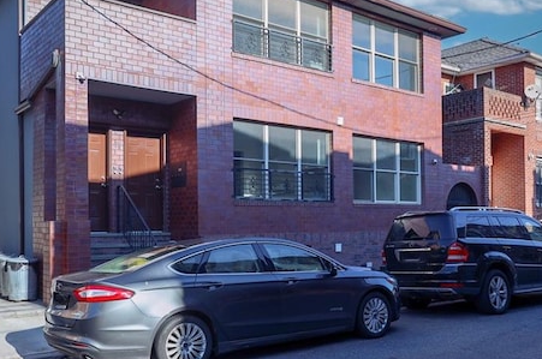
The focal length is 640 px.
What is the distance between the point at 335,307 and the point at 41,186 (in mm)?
6852

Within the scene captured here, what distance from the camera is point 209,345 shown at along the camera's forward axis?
23.1 ft

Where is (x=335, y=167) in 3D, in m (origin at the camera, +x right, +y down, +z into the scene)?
(1.59, -0.29, 15.47)

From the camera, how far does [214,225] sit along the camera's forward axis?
42.6 ft

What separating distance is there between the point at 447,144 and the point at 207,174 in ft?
37.1

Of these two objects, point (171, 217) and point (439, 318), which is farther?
point (171, 217)

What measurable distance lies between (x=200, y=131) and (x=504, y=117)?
12.4m

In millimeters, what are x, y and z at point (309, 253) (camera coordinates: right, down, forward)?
(505, 974, 8313)

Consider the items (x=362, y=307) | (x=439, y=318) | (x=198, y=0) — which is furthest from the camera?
(x=198, y=0)

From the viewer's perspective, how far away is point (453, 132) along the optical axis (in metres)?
21.3

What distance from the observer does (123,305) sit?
6.59m

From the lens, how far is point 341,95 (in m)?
15.7

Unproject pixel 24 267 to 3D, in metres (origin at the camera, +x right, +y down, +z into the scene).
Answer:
(-4.40, 1.57, 11.49)

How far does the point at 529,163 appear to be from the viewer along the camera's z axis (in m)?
21.9

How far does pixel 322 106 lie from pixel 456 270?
6.53m

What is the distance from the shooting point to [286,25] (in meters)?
14.9

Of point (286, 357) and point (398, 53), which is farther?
point (398, 53)

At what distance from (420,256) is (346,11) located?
7.93 meters

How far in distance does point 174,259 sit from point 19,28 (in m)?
9.07

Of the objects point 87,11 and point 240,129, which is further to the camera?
point 240,129

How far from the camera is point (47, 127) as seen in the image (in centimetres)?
1231

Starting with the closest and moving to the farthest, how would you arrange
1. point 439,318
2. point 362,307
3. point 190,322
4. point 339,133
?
point 190,322, point 362,307, point 439,318, point 339,133

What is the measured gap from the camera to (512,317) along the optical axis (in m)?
9.93
